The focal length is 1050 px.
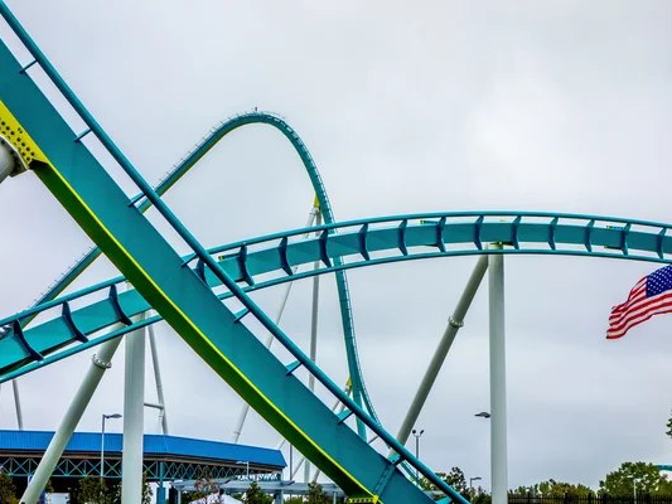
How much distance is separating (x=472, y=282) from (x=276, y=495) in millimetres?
27864

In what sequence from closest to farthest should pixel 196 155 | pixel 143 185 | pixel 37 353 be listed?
1. pixel 143 185
2. pixel 37 353
3. pixel 196 155

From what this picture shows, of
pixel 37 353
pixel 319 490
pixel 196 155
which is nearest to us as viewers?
pixel 37 353

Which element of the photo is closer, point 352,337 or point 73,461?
point 352,337

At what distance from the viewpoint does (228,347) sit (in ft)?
45.6

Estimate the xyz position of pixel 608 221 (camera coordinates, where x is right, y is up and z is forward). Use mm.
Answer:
(6028, 684, 23115)

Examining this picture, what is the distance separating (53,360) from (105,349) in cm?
456

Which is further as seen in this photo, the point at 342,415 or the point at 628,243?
the point at 628,243

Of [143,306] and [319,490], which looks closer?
[143,306]

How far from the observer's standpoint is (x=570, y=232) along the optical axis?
2296cm

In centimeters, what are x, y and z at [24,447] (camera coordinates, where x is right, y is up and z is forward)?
(-1533, -965, 5153)

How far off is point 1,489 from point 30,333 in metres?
30.9

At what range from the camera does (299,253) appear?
20.5m

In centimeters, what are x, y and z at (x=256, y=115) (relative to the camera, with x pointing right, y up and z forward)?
(-273, 471, 3598)

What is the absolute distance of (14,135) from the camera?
12555mm

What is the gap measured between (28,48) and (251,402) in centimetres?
539

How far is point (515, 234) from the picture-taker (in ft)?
72.7

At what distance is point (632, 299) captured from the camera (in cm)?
2609

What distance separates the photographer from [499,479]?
19768 millimetres

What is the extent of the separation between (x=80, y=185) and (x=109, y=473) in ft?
148

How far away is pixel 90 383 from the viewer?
2263 centimetres

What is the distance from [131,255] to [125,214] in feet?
1.71

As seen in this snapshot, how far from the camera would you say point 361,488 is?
14795mm
